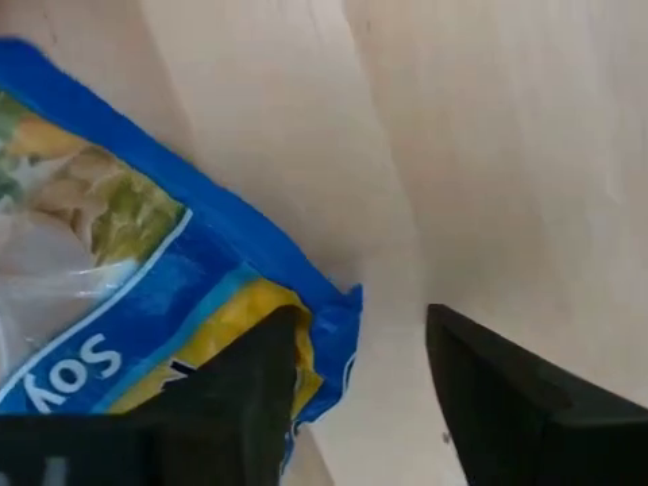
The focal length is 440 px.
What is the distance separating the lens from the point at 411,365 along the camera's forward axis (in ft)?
0.369

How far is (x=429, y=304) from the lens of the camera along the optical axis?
0.348 feet

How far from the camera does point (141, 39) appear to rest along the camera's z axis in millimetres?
96

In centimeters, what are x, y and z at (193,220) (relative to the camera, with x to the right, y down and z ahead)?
(-2.8, -0.5, 9.4)

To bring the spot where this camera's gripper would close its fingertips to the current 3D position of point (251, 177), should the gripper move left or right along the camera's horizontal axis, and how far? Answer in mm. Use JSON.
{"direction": "left", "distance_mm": 28}

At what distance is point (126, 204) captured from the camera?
9.3cm

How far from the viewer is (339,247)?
0.105 m

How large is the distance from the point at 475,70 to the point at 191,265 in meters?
0.072

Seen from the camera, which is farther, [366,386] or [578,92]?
[366,386]

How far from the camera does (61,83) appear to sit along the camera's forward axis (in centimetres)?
9.5

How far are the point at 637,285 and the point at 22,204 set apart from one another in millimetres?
137

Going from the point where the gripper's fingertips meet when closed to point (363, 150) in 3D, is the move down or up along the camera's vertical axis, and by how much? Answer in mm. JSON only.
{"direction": "up", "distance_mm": 40}

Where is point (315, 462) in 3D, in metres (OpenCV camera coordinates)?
(-0.003, 0.064, 0.126)

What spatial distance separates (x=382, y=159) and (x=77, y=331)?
7.6 centimetres

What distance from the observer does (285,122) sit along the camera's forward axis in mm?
97

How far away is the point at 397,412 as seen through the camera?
0.117 metres

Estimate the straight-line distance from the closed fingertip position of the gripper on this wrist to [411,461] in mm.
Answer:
46

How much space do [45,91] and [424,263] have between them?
9.2 cm

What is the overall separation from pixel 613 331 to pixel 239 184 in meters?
0.095

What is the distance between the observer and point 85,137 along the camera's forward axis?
9.3cm

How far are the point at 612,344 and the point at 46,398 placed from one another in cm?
13.0

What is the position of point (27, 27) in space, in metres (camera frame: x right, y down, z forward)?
(-0.066, -0.048, 0.097)

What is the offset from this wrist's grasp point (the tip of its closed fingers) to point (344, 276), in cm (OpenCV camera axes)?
(-0.6, -1.1, -0.2)

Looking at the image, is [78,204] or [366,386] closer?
[78,204]
